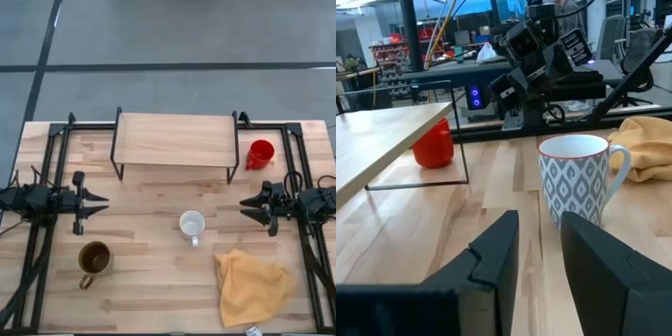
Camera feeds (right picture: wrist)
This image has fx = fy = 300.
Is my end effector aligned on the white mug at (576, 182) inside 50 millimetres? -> nope
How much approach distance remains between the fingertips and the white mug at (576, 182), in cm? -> 20.0 centimetres
